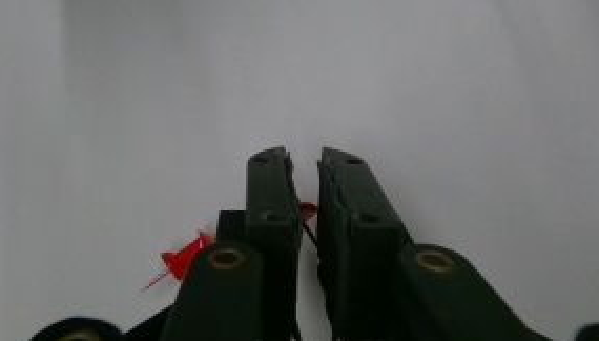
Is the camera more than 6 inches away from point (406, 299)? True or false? False
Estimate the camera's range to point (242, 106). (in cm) 14.0 centimeters
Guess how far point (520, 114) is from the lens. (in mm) 136 millimeters
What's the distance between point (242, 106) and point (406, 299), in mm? 89 millimeters
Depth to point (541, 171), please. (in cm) 13.1 centimeters
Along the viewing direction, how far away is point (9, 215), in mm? 133 millimeters
